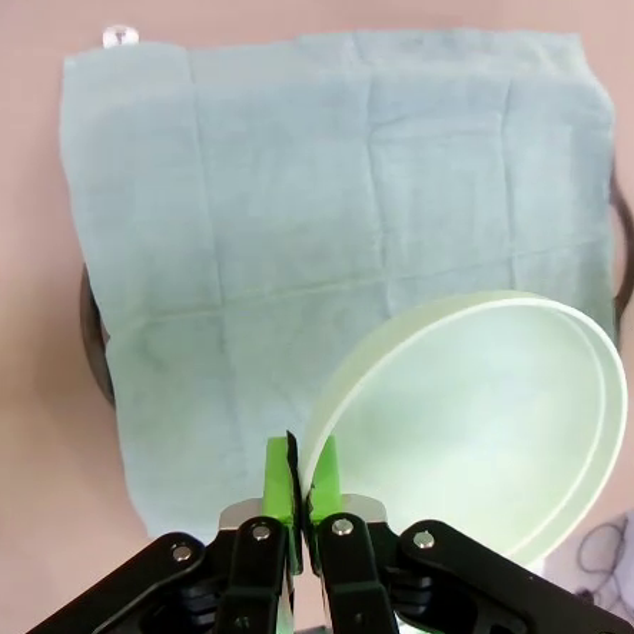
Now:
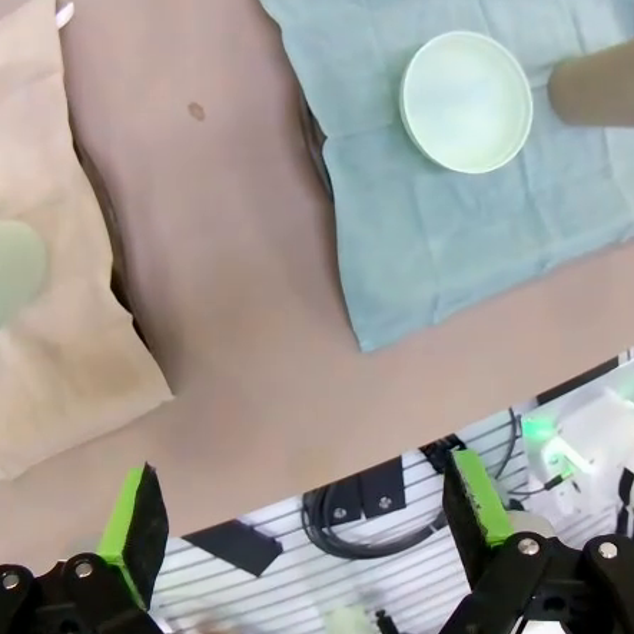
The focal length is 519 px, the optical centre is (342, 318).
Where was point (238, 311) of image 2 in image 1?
[30, 491]
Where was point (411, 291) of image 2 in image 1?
[219, 507]
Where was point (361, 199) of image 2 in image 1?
[163, 402]
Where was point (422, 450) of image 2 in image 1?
hidden
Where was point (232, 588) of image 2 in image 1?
out of view
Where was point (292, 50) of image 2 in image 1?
[86, 216]
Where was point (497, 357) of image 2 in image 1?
hidden
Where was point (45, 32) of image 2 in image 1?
out of view
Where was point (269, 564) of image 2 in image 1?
out of view
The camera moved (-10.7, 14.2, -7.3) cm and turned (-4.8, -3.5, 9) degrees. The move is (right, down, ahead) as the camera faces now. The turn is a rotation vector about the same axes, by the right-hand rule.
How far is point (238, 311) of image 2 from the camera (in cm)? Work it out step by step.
In image 1: (30, 491)
Lens distortion: too large to triangulate
Depth by eye ≈ 42.6 cm
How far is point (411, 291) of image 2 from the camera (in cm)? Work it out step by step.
In image 1: (219, 507)
Lens distortion: too large to triangulate
Depth by eye ≈ 44.5 cm
